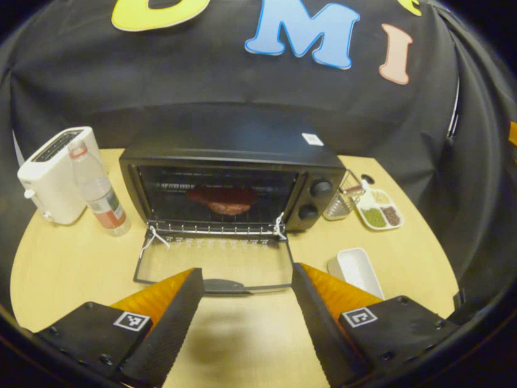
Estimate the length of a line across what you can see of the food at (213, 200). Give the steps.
Physical size: about 12.2 cm
Edge pixels: (189, 199), (255, 202)
Size in the image = sqrt((255 - 189)^2 + (202 - 199)^2) = 66 px
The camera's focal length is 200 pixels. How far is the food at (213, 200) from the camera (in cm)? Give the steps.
Distance = focal length * physical size / size in the image = 200 * 12.2 / 66 = 37.0 cm
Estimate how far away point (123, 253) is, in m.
0.315
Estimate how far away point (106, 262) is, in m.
0.290
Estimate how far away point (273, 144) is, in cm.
32.1
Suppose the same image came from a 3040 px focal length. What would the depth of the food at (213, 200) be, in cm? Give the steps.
Distance = focal length * physical size / size in the image = 3040 * 12.2 / 66 = 561.9 cm
